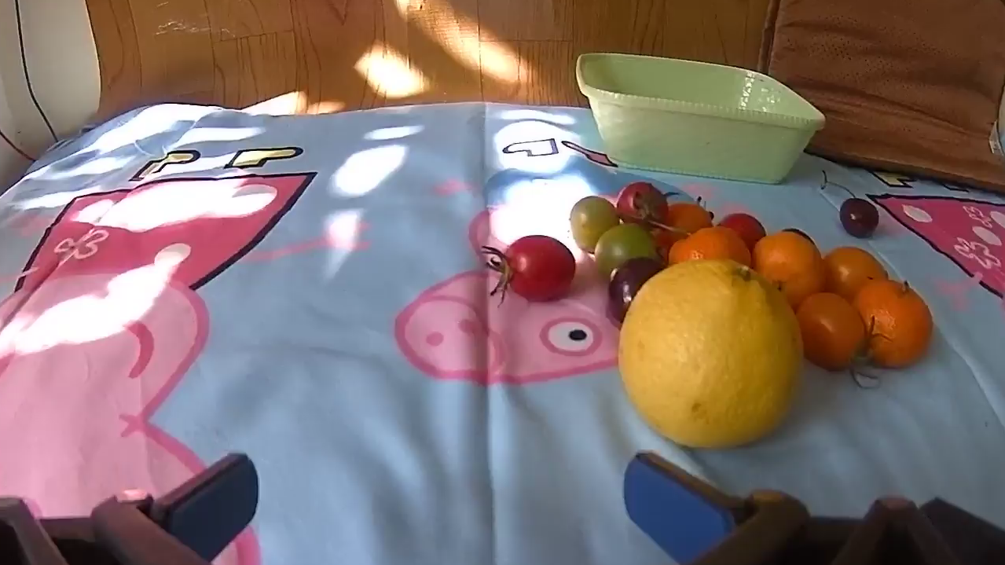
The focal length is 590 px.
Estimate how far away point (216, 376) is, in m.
0.220
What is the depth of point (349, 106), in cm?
51.2
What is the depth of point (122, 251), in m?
0.303
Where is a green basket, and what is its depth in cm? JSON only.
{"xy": [663, 115], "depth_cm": 32.7}
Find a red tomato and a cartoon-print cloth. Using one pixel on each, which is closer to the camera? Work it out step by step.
Red tomato: at (537, 267), depth ≈ 24.4 cm
Cartoon-print cloth: at (196, 284), depth ≈ 27.3 cm
Compare the depths: 24.4 < 27.3
Closer to the camera: red tomato
